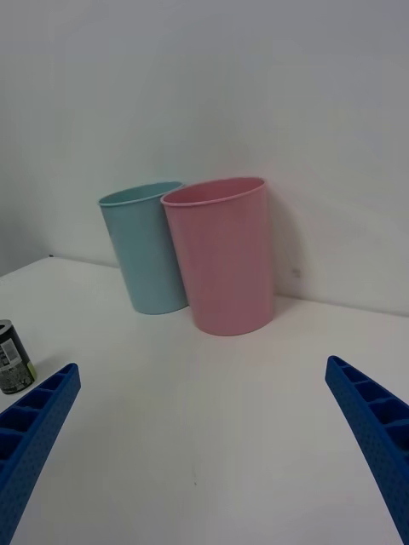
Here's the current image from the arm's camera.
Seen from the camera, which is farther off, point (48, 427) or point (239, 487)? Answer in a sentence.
It's point (239, 487).
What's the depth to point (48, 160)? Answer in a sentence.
Point (48, 160) sits about 0.882 m away.
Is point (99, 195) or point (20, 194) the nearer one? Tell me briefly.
Point (99, 195), it seems.
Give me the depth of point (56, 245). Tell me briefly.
1.049 m or so.
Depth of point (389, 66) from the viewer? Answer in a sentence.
It's roughly 0.390 m from the lens.
